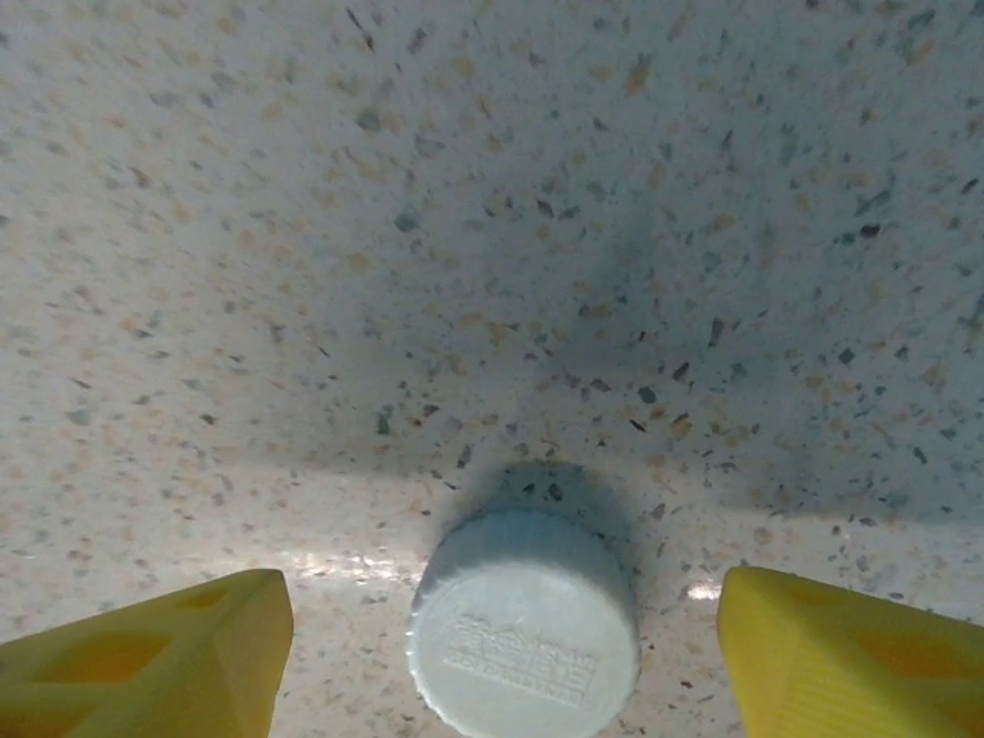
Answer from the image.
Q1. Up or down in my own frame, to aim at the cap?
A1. Down

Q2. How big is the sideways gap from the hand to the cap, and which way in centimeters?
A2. Right 0.4 centimetres

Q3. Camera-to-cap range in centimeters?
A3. ~10.2 centimetres

